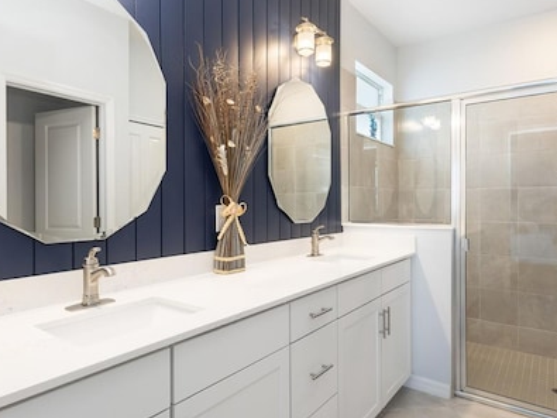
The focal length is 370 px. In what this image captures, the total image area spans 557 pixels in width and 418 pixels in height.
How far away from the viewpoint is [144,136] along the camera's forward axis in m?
1.40

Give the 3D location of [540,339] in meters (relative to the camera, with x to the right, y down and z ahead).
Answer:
(1.76, 0.87, 2.52)

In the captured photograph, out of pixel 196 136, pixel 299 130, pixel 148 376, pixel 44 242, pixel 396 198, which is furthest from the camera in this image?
pixel 396 198

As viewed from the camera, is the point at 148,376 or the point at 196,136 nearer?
the point at 148,376

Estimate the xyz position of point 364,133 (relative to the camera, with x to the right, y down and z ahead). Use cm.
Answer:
(65, -58, 280)

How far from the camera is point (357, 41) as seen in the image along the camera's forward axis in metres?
3.00

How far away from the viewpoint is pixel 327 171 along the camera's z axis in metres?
2.53

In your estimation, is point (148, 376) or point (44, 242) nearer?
point (148, 376)

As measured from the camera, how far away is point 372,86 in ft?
11.0

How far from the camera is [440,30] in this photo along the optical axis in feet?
10.9

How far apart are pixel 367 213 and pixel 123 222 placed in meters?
1.96

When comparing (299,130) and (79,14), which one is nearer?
(79,14)

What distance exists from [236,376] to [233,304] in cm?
20

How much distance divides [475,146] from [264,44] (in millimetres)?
1529

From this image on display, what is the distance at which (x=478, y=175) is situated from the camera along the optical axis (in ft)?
7.96

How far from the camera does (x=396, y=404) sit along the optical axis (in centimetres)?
223

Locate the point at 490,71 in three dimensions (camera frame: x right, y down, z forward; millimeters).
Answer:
(1842, -1205, 3209)

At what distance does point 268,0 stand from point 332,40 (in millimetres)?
552

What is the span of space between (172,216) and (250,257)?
53 centimetres

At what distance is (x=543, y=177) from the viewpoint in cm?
238

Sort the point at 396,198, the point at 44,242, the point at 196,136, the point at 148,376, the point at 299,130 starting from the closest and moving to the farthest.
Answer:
1. the point at 148,376
2. the point at 44,242
3. the point at 196,136
4. the point at 299,130
5. the point at 396,198

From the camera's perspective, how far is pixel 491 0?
283 cm

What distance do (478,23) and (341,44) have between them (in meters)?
1.37
